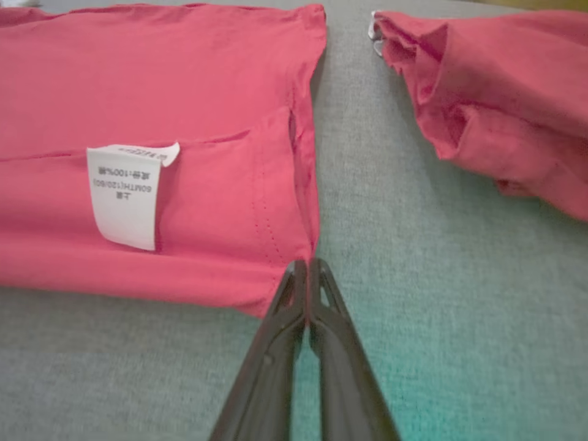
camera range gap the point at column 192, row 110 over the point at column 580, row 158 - 6.1 centimetres
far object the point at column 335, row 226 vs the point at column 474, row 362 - the point at column 335, row 226
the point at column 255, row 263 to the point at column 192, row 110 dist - 10.5 centimetres
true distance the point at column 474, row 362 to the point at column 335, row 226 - 7.5 centimetres
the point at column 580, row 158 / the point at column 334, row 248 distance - 10.5 centimetres
